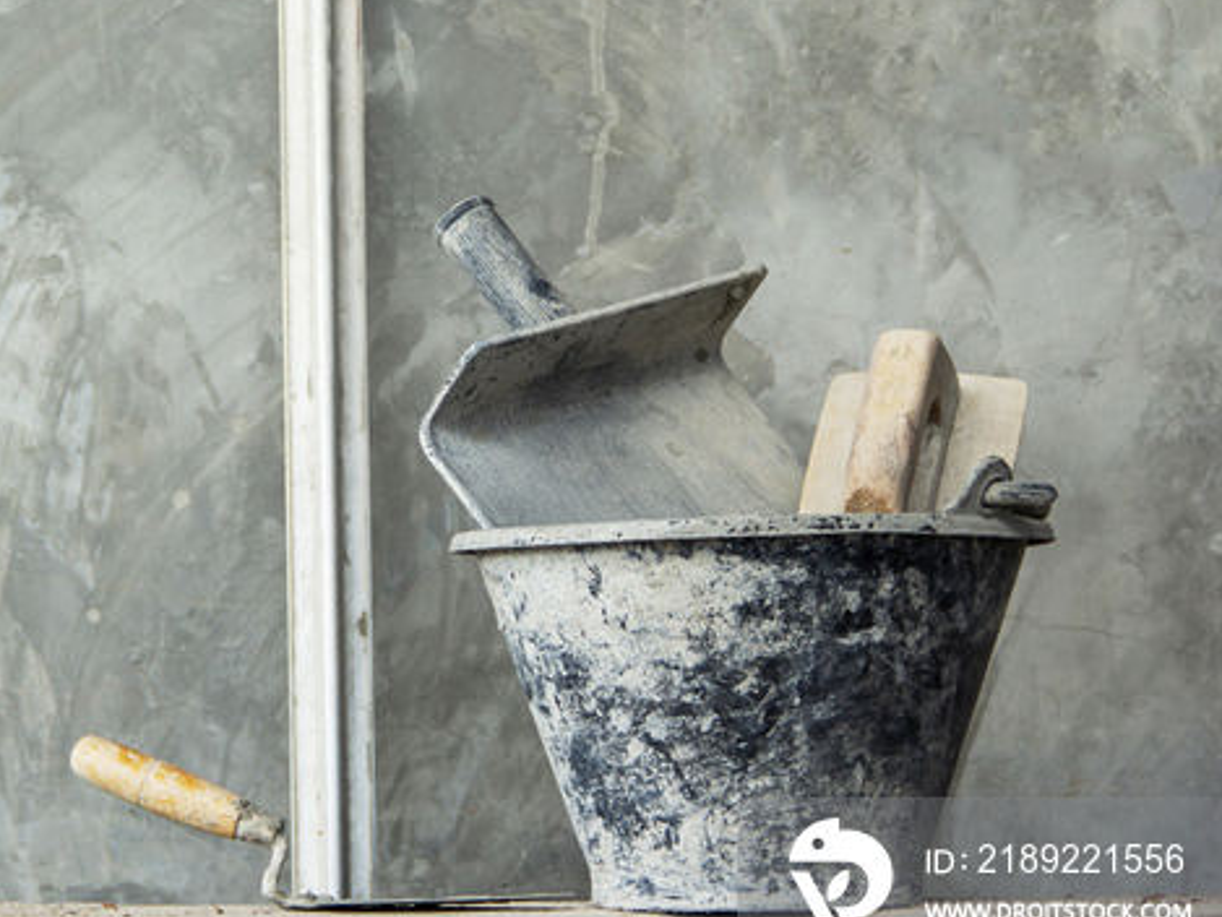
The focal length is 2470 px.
Please give distance of the galvanized metal bucket seen at (751, 683) from the bucket rim seen at (754, 532). (in m) Format: JSON
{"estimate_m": 0.08}
What distance separates the bucket rim from the camera (m)? Format: JSON
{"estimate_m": 1.26}
From where this photo was taken, how far away is the trowel with orange handle seen at (230, 819) (m)? Format: JSON
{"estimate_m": 1.40}
Distance from the surface at (134, 702) to the surface at (334, 42) (m)? Format: JSON
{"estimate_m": 0.49}
Would you say the surface at (334, 42) is behind the surface at (683, 644), depth-wise, from the camera's view? Format: JSON
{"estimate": true}
Tell me if the galvanized metal bucket seen at (751, 683) is nearer to the camera than 0.9m. Format: JSON
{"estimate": false}
If I drew a straight line from the trowel with orange handle seen at (230, 819) to the surface at (683, 644), how long would it be (m)? Format: JSON
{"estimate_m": 0.29}
